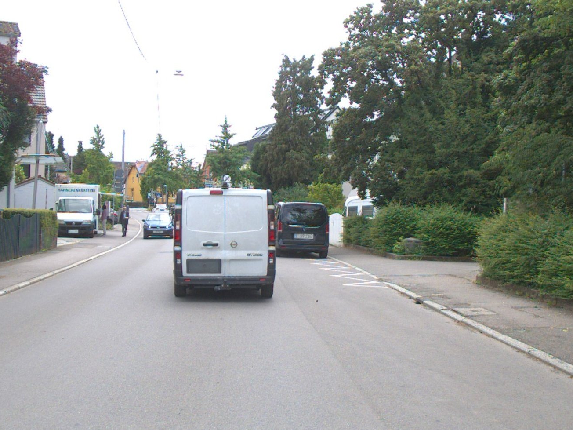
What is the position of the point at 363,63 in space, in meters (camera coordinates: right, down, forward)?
(2.94, -5.50, 27.12)

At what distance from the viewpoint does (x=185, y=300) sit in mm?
12536

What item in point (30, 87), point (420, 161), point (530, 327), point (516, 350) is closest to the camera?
point (516, 350)

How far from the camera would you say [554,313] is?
37.8 ft

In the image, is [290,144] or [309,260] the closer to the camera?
[309,260]

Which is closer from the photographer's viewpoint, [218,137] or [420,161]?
[420,161]

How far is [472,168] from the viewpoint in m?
26.2

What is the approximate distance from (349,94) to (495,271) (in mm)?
13800

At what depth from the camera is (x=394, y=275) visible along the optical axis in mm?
18307

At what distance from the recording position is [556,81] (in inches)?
658

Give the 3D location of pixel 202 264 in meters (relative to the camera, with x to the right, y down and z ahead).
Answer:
(-1.43, 0.80, 12.11)

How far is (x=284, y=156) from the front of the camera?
59435mm

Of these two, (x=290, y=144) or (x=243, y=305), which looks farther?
(x=290, y=144)

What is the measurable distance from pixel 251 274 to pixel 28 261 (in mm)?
10483

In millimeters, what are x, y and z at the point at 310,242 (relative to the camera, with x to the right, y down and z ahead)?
(802, 880, 24371)

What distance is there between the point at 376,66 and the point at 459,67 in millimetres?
5352

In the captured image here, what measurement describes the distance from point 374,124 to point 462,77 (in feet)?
18.5

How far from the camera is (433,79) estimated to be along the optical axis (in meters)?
27.8

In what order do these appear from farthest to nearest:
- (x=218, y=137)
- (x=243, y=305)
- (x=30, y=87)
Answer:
(x=218, y=137), (x=30, y=87), (x=243, y=305)

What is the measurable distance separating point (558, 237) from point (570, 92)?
3.97 m

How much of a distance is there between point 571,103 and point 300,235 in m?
11.1

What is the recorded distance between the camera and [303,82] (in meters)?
59.5

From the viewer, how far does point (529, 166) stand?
1502cm
